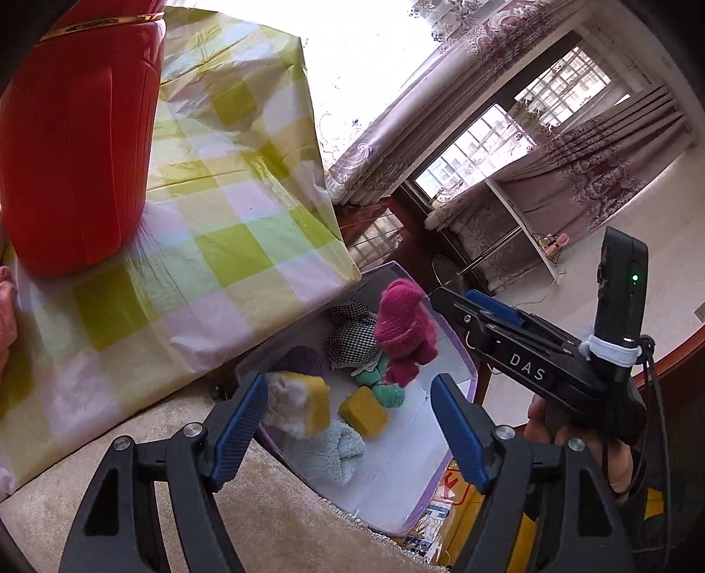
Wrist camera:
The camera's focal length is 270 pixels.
Say the depth of the spot at pixel x=152, y=199.
Answer: Around 19.0 centimetres
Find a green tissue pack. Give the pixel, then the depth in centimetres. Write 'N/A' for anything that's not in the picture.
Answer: N/A
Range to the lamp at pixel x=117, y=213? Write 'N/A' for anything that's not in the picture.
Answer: N/A
At which pixel can you see a yellow sponge, and how far away, in centimetres? Write 'N/A' for anything that's not in the picture.
Answer: x=304, y=406, 21.7 centimetres
